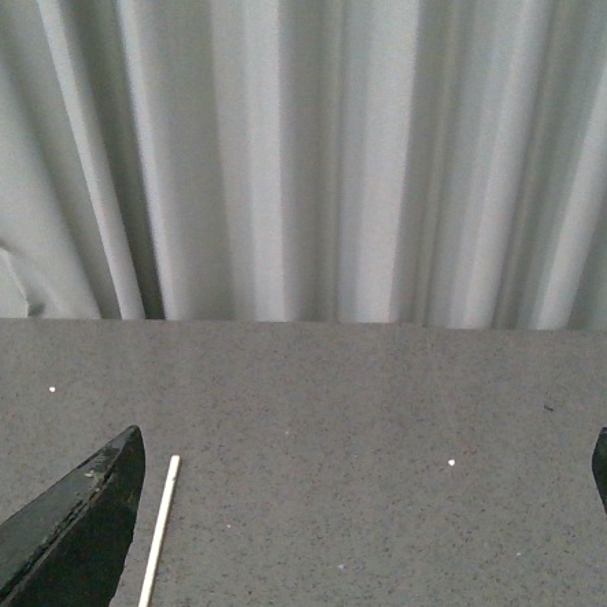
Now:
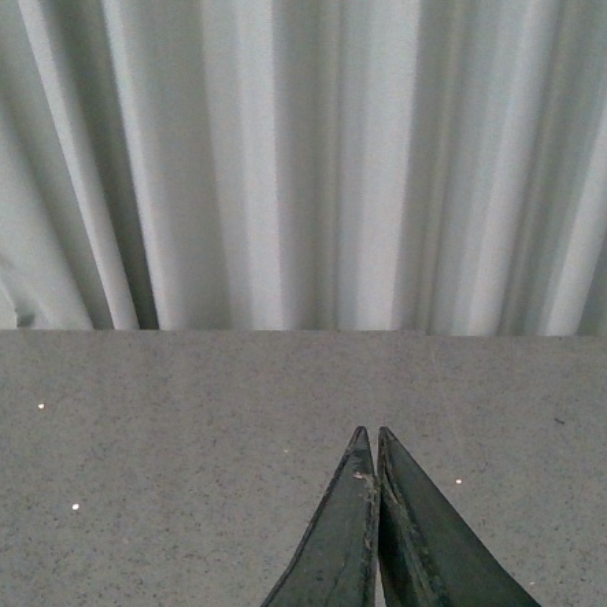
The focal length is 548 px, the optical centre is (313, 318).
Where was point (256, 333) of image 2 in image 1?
[259, 324]
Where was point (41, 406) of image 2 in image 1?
[53, 389]
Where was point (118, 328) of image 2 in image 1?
[126, 317]
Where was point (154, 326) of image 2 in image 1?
[160, 316]
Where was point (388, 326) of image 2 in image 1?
[386, 319]
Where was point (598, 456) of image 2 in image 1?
[584, 441]
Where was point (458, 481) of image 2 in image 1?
[450, 462]
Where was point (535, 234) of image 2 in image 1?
[528, 231]
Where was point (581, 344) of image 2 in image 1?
[572, 338]
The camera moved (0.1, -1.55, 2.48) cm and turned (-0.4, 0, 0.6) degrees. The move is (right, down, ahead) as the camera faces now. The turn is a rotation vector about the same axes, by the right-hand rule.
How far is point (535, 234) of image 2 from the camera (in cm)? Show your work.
In image 1: (528, 231)
Lens distortion: small
Corrected for the turn = (528, 231) rotated by (0.4, 0, -0.6) degrees = (527, 225)
Shift in y = 225 - 234 = -9 px, too small to triangulate
Depth ≈ 63.7 cm
